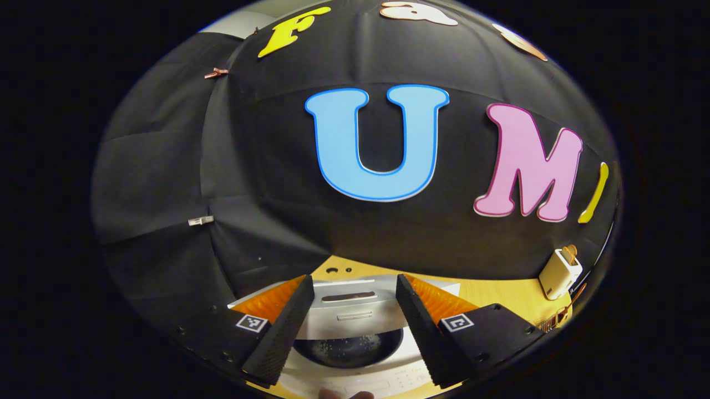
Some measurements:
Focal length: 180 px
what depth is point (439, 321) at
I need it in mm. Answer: about 66 millimeters
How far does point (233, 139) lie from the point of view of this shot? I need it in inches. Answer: about 20 inches
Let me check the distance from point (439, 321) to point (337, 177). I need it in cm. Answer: about 40 centimeters
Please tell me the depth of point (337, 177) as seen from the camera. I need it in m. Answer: about 0.42 meters
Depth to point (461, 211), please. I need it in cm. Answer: about 36 centimeters
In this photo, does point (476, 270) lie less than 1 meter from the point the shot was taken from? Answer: yes
